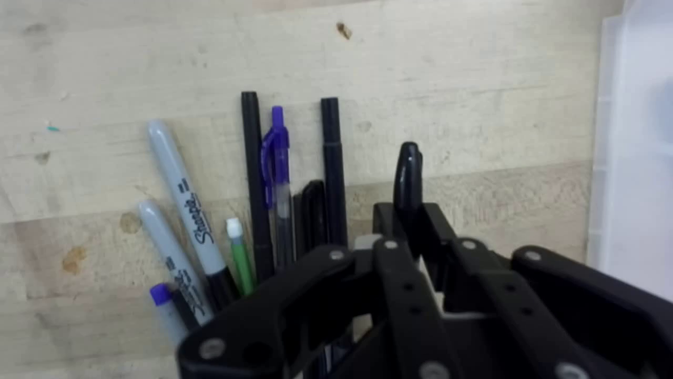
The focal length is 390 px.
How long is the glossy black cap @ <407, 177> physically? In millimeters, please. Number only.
33
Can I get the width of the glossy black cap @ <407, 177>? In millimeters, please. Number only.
11
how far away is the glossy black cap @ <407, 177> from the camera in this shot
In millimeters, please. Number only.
155
